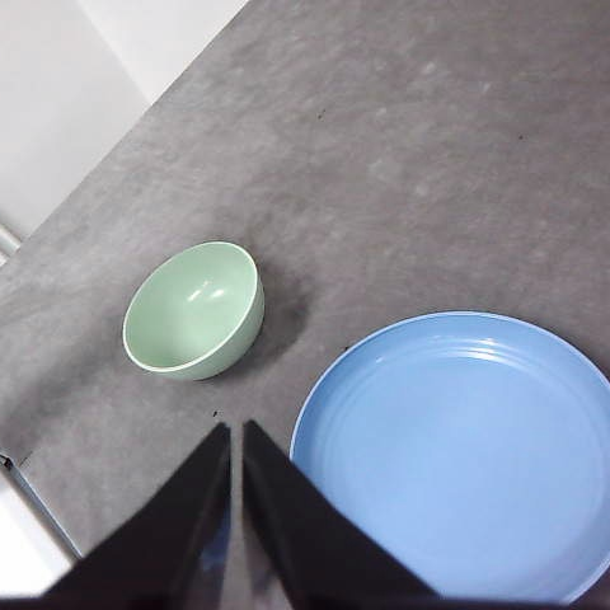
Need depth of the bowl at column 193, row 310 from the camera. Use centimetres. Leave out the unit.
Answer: 55.9
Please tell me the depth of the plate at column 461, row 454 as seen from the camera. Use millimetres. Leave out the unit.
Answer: 356
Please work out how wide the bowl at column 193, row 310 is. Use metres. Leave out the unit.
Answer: 0.132
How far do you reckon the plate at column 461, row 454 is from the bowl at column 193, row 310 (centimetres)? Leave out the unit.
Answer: 28.5
